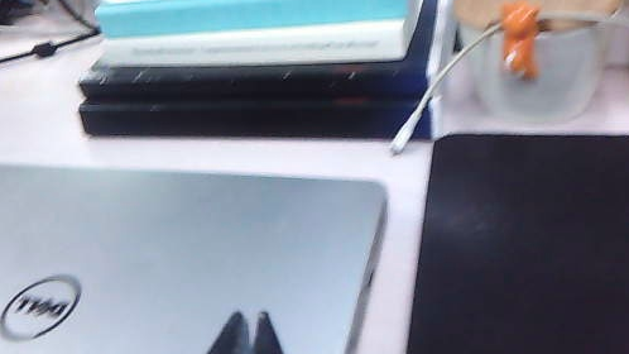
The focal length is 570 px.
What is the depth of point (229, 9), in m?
0.44
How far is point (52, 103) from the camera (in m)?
0.56
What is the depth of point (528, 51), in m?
0.35
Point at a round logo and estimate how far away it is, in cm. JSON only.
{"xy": [44, 304], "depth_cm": 30.0}
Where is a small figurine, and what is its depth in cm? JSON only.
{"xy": [519, 15], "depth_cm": 33.6}
